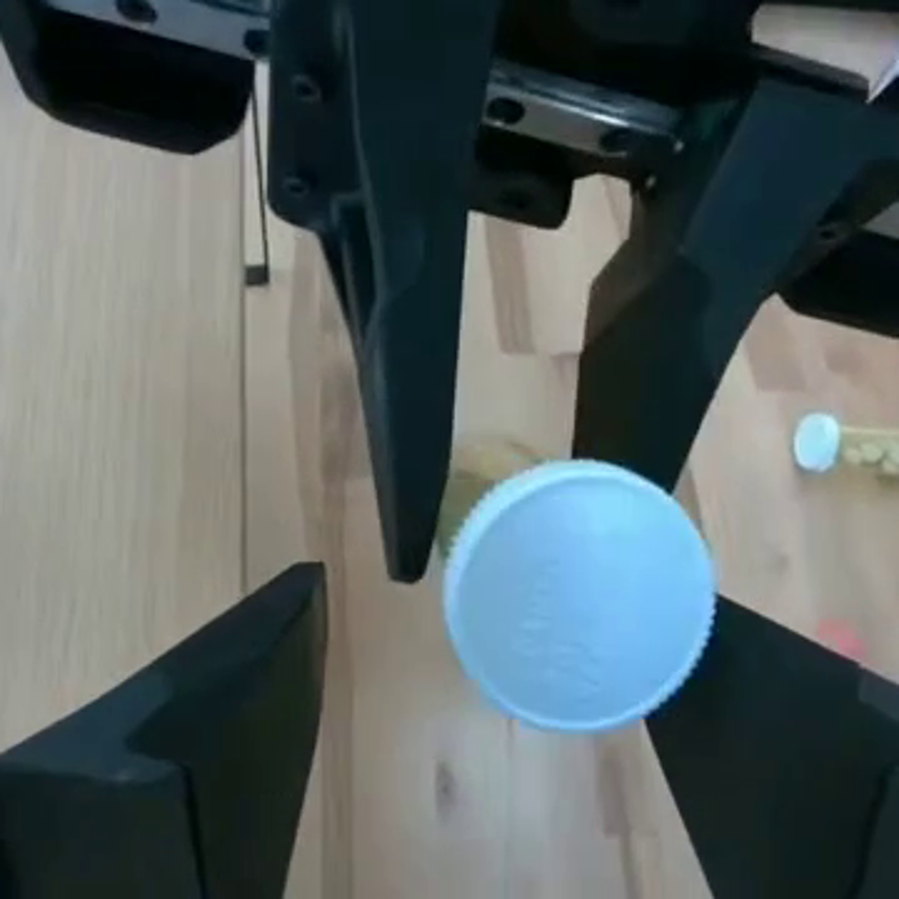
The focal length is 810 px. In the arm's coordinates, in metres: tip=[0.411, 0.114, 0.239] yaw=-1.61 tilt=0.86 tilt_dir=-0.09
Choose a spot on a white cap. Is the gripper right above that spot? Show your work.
White cap: pixel (580, 575)
Spot straight below the gripper: (402, 797)
Gap right in the picture ≈ 0.004 m
Gap up in the picture ≈ -0.009 m (measured parallel to the ground, though from here the point appears above the landing spot)
Picture right, in the arm's axes = (cos(yaw), sin(yaw)) = (cos(-1.61), sin(-1.61)) = (-0.039, -0.999)
Picture up, in the arm's axes = (-sin(yaw), cos(yaw)) = (0.999, -0.039)
Move = gap right · picture right + gap up · picture up = 0.004 · (-0.039, -0.999) + (-0.009) · (0.999, -0.039) = (-0.009, -0.004) m
New position = tip + move = (0.411, 0.114) + (-0.009, -0.004) = (0.402, 0.110) m
Length of the move = √((-0.009)² + (-0.004)²) = 0.010 m
Lined up (within 0.02 m)? 0.010 < 0.02, so yes
